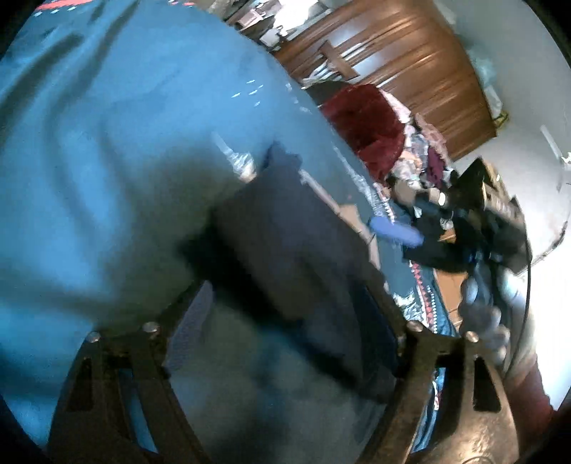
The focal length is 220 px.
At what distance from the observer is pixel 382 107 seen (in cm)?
116.9

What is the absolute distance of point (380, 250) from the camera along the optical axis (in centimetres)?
56.4

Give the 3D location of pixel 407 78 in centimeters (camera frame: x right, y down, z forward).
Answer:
(110.0, -132.5, 138.9)

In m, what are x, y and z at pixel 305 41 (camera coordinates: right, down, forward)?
(0.186, -1.587, 1.371)

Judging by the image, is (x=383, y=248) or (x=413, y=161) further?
(x=413, y=161)

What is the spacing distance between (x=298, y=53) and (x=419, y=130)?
121.9cm

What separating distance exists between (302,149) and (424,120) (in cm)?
182.2

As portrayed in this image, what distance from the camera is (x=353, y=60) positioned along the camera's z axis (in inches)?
54.99

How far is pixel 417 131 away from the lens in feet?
4.93

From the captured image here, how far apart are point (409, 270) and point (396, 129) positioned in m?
0.98

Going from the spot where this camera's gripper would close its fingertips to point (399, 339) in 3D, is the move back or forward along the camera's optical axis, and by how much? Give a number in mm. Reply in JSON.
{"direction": "back", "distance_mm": 64}

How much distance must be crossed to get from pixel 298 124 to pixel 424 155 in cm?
148.1

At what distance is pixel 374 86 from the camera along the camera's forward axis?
113.3cm

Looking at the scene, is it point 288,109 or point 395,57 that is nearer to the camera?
point 288,109

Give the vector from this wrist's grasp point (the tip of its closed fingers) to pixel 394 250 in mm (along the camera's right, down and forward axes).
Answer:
(381, 42, 560)

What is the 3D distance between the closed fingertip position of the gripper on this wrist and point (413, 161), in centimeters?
175.2

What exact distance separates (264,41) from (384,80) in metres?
1.11

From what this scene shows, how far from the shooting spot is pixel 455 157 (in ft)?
5.87

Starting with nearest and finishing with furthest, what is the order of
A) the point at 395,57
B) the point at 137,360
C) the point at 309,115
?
1. the point at 137,360
2. the point at 309,115
3. the point at 395,57

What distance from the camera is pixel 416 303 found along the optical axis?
0.60m

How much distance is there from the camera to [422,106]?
153.0 cm

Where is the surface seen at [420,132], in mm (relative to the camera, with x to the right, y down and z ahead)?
(1153, -796, 1469)

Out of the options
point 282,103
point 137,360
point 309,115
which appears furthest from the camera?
point 309,115

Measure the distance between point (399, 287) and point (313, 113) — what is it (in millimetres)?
707

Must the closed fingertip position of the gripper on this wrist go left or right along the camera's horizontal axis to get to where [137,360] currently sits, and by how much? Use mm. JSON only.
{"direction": "left", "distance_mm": 48}

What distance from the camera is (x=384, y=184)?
1.43 meters
